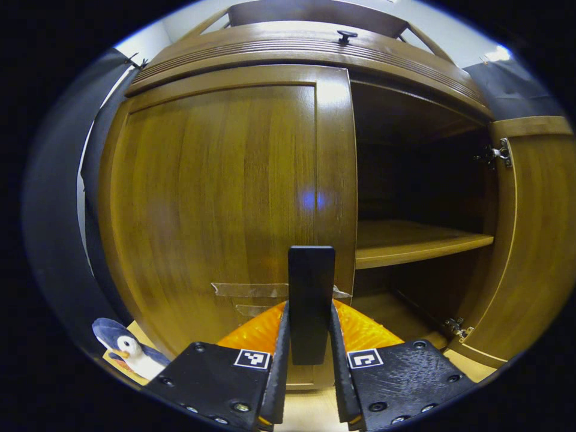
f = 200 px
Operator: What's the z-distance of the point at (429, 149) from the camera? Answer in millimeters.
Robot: 305 millimeters.
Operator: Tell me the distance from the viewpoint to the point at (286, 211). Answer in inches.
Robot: Roughly 5.6 inches.
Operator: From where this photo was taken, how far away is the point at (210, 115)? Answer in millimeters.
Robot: That's 134 millimeters.
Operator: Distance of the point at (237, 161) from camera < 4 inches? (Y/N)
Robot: N
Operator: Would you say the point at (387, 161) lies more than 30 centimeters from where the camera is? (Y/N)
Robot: Y
